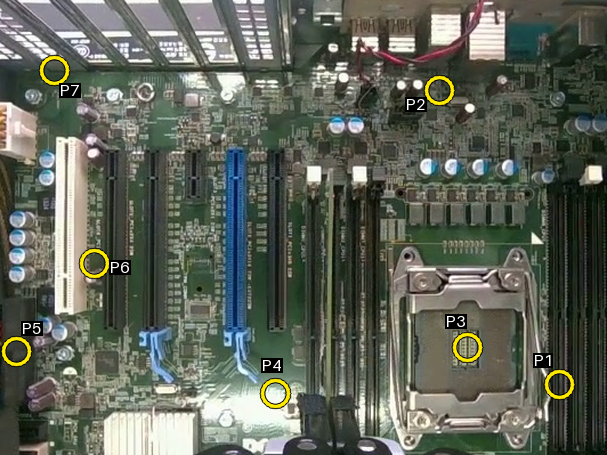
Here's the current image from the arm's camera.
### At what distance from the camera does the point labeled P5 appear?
21.0 cm or so.

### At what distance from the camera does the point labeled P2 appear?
Looks like 23.6 cm.

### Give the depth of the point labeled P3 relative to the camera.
Somewhere near 22.7 cm.

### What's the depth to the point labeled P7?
Depth: 23.4 cm.

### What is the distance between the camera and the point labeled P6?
Close to 23.0 cm.

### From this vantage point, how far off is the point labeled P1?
I'd estimate 22.4 cm.

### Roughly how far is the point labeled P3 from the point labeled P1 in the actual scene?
Around 5.1 cm.

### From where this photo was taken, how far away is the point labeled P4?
It's about 22.7 cm away.

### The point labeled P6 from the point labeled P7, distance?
Roughly 10.3 cm in a straight line.

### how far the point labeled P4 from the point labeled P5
The distance is about 12.6 cm.

